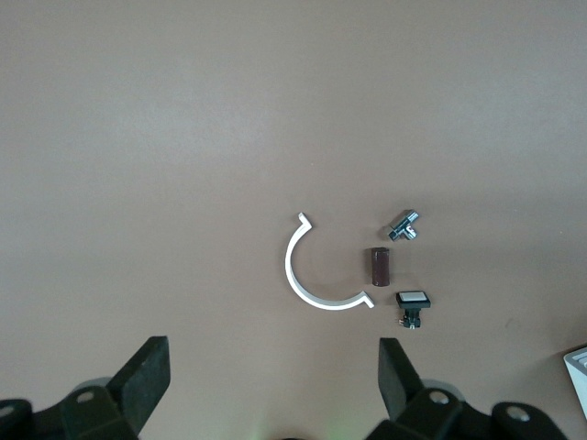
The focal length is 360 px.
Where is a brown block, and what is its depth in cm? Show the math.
Position in the image: (381, 266)
Opposite edges: (380, 247), (380, 286)
Apparent span = 286 - 247 = 39 px
Real span ≈ 6.4 cm
Depth = focal length × real span / apparent span = 360 × 6.4 / 39 = 59.1 cm
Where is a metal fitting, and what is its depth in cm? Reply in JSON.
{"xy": [404, 225], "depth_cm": 57.7}
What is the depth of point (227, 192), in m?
0.60
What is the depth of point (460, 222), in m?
0.59
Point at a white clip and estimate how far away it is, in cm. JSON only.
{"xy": [290, 263], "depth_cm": 61.3}
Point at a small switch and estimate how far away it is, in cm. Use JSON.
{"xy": [413, 303], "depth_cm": 58.7}
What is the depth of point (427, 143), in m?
0.57
